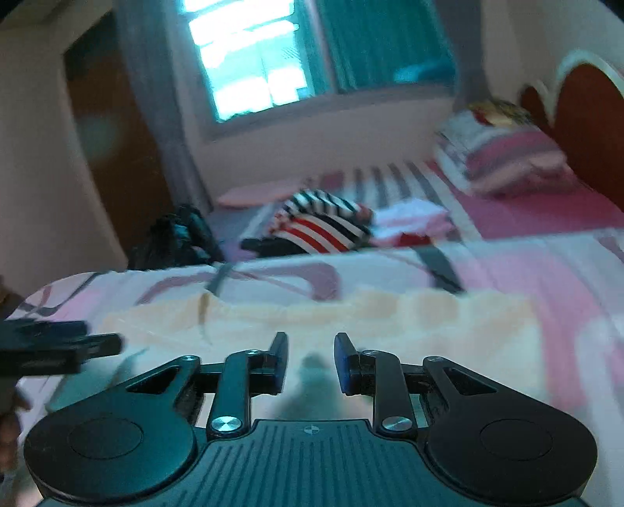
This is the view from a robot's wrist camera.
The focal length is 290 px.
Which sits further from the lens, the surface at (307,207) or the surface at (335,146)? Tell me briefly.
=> The surface at (335,146), I'd say.
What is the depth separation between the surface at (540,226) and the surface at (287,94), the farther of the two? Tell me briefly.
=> The surface at (287,94) is farther by 3.1 feet.
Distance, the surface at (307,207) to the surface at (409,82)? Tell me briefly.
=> I get 4.2 feet.
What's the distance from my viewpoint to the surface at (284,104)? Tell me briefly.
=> Roughly 5.1 feet.
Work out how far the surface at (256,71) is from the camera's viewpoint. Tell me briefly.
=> The surface at (256,71) sits about 5.2 feet away.
